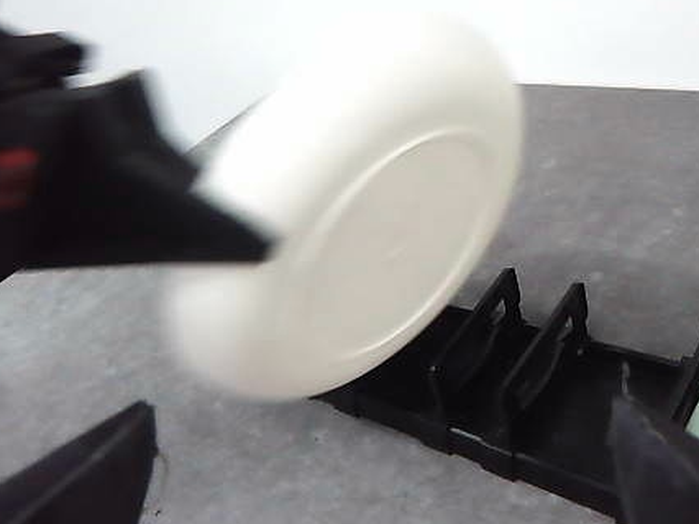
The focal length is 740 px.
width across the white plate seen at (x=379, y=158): 0.194 m
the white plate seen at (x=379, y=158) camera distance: 0.305 m
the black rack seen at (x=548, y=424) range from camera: 0.483 m
